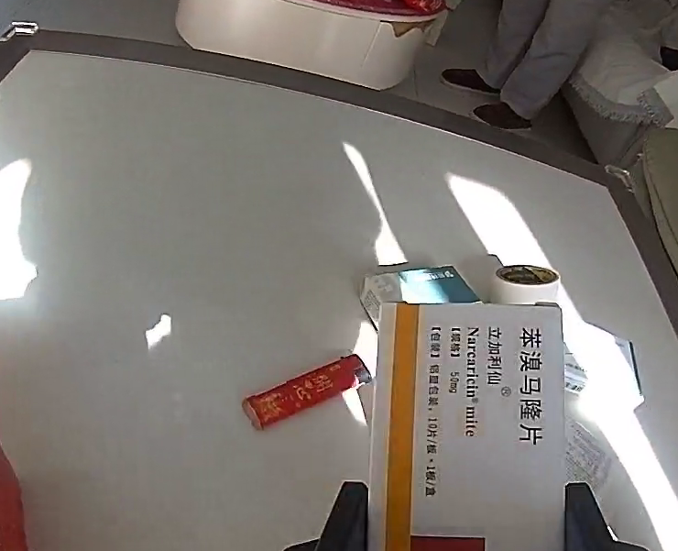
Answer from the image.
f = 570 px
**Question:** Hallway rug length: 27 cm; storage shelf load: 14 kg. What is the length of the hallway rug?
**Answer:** The hallway rug is 27 cm long.

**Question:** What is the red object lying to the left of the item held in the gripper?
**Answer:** It looks like a red cigarette lighter with gold markings.

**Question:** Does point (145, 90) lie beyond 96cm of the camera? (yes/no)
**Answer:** no

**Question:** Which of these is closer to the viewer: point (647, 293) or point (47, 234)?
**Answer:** point (47, 234)

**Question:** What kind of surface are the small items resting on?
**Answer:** A white tabletop with a dark edge

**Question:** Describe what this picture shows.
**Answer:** A gripper holds a white and orange medicine box above a sunlit white table with a red lighter, a roll of tape and other small boxes, while a person stands in the background.

